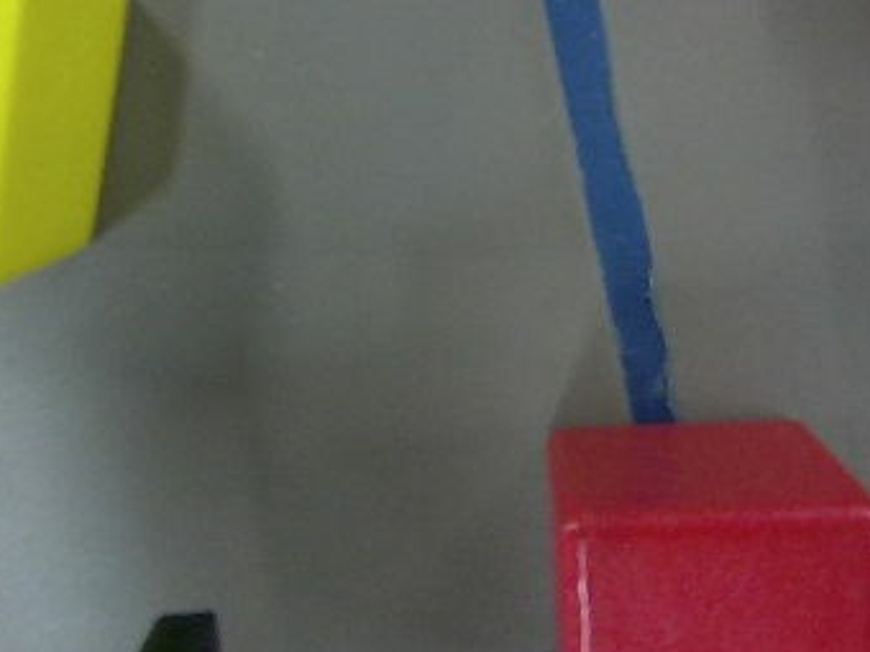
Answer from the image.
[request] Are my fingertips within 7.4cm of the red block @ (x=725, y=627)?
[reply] Yes.
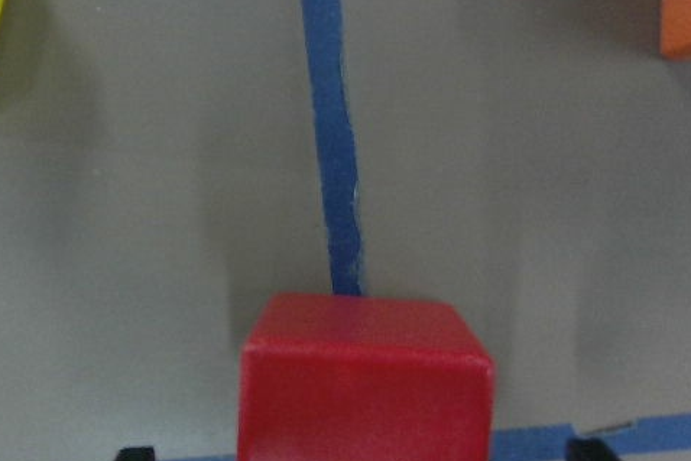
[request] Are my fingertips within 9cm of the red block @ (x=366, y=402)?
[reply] Yes.
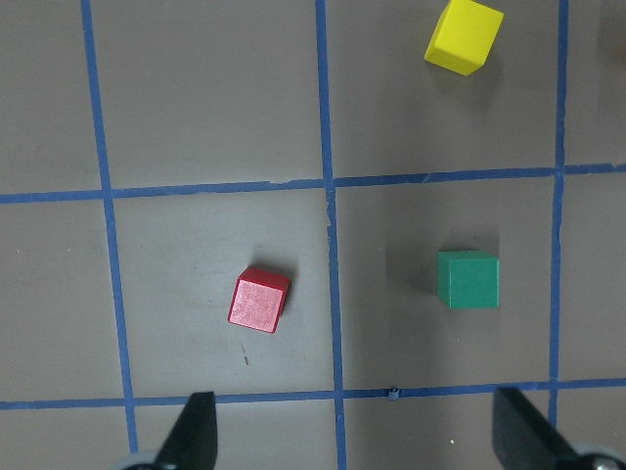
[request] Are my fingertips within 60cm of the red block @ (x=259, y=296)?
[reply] Yes.
